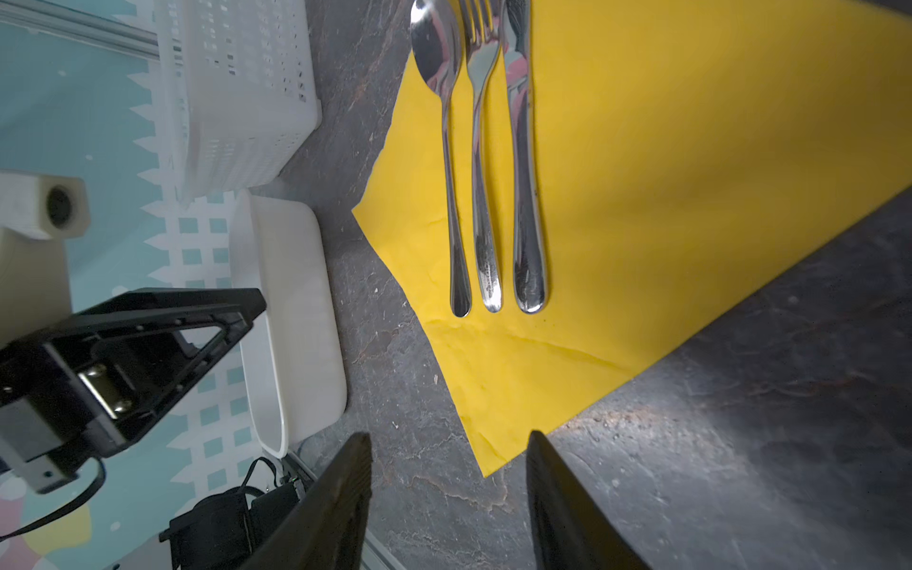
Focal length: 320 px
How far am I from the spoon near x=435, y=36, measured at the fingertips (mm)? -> 182 millimetres
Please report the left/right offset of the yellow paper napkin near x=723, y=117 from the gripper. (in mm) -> right: 85 millimetres
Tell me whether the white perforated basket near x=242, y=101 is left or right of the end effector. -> left
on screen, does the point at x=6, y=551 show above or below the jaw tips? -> below
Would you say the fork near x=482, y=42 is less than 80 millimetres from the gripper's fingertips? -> no
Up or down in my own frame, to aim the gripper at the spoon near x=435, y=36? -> up
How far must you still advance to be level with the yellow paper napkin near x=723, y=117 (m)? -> 0.043 metres
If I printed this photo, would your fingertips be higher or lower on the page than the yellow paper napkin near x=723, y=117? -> lower
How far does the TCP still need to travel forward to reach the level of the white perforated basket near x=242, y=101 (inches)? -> 8.6 inches
